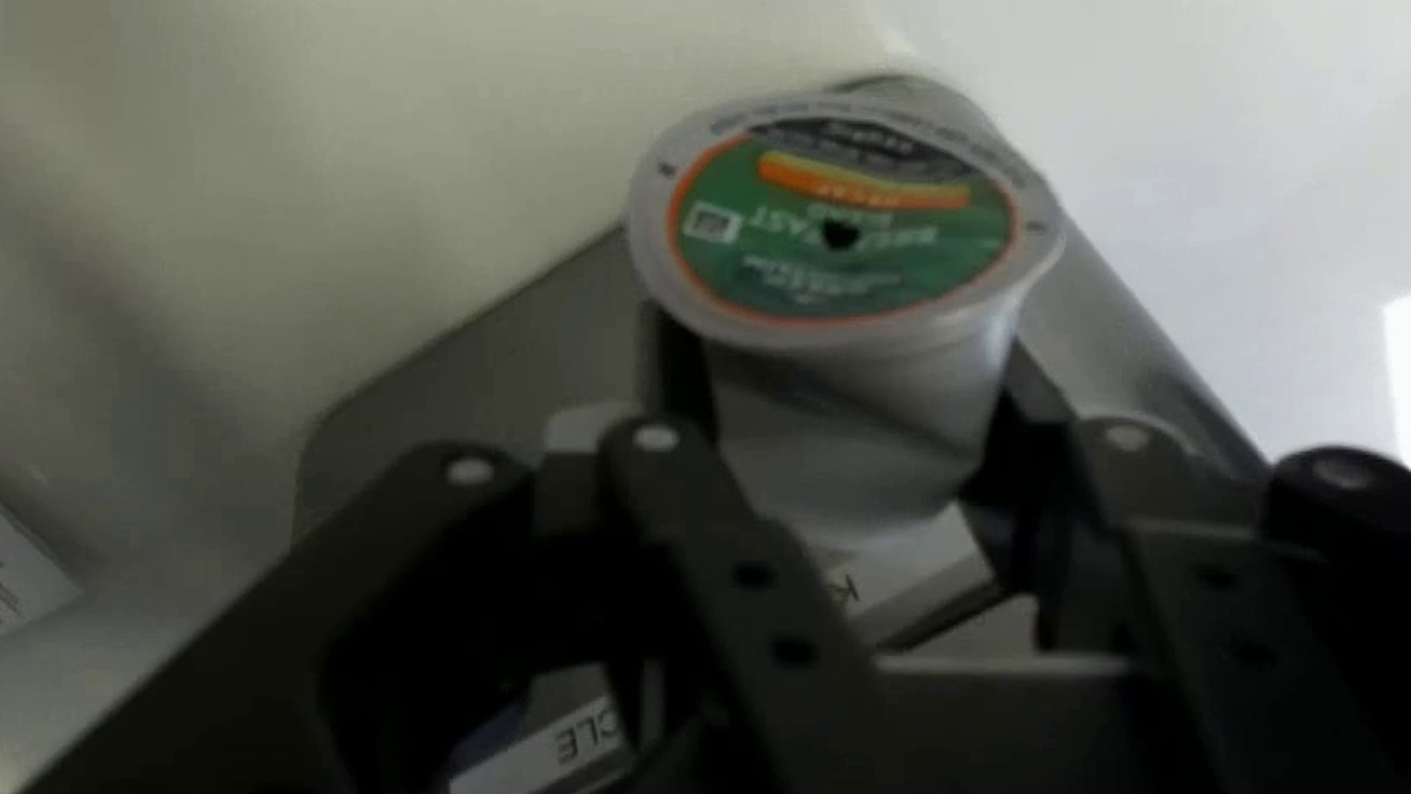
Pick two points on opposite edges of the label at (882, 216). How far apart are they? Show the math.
True span ~ 4.0 cm
Edge pixels: (668, 226), (1015, 210)
Span in pixels = sqrt((1015 - 668)**2 + (226 - 210)**2) = 347 px
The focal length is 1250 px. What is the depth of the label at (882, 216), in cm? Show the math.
Depth = focal length * true span / span in pixels = 1250 * 4.0 / 347 = 14.4 cm
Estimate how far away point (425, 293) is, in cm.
36.5
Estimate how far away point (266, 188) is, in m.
0.340
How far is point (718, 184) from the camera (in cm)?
15.5
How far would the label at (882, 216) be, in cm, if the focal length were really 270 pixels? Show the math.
Depth = focal length * true span / span in pixels = 270 * 4.0 / 347 = 3.1 cm
